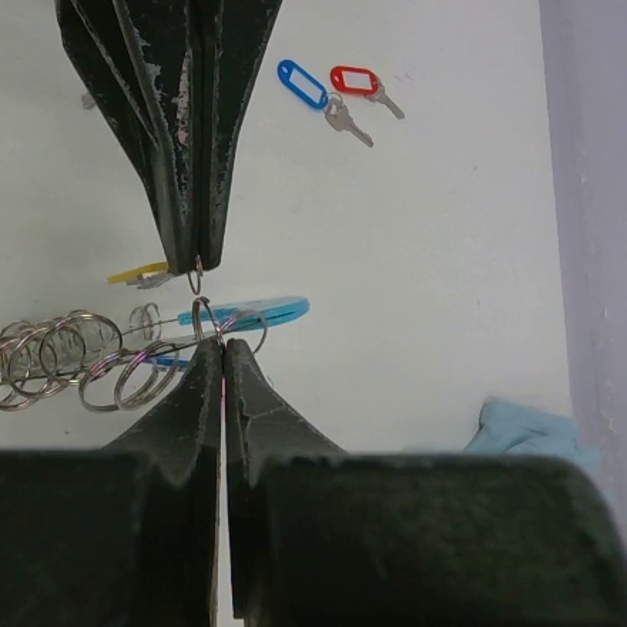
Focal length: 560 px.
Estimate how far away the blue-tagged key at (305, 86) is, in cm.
43.1
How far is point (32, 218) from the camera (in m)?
0.296
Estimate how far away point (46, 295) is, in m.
0.295
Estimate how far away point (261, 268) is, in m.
0.375
